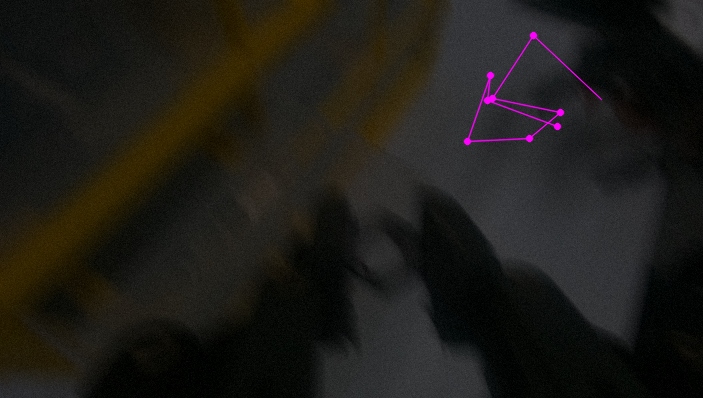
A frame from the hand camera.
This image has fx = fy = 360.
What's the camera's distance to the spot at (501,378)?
2.5 in
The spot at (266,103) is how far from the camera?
6.6 in
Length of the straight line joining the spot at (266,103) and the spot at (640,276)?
14.7 in
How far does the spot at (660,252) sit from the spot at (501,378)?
54.7 in
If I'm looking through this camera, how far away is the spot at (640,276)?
13.1 in
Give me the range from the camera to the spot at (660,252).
42.9 in
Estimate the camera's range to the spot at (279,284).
2.7 in
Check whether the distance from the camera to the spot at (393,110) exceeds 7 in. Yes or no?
yes
